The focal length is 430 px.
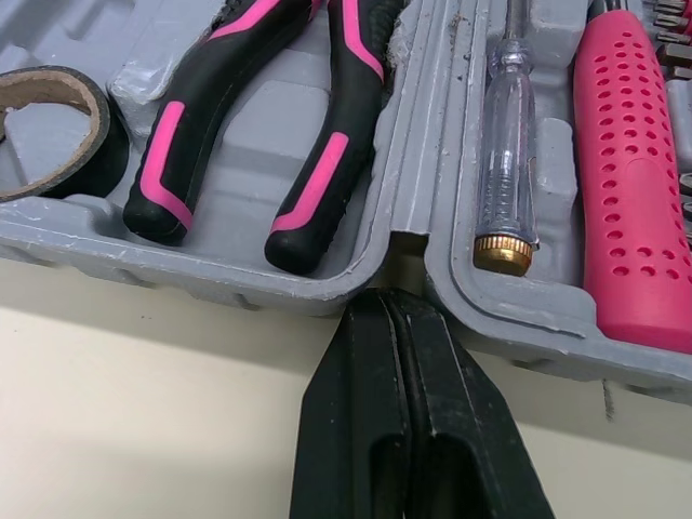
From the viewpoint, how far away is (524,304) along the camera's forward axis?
0.079 metres

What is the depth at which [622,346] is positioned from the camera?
0.075 meters

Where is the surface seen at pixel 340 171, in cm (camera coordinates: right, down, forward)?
(-0.2, -1.9, 9.2)

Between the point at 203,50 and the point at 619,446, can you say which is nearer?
the point at 619,446

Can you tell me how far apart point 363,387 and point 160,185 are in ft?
0.197

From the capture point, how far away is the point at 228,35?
11.2cm

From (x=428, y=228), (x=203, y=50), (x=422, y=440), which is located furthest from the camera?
(x=203, y=50)

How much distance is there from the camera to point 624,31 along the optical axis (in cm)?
11.6

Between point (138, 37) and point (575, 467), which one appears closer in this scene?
point (575, 467)

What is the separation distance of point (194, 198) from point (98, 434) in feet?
0.178

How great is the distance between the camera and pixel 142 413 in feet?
0.295

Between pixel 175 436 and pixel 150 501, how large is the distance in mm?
12

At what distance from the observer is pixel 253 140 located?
11.0 centimetres

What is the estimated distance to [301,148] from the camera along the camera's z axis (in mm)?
109

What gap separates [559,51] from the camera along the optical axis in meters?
0.122

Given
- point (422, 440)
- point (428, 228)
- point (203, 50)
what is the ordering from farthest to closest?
point (203, 50) > point (428, 228) > point (422, 440)

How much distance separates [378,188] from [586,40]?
8.4cm

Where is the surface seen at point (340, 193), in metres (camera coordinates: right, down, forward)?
(-0.002, -0.014, 0.091)

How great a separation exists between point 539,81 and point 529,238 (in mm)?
64

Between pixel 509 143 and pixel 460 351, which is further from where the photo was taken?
pixel 509 143

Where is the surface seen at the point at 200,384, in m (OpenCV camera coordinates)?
(-0.032, 0.027, 0.093)

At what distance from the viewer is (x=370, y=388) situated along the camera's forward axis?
6.3cm
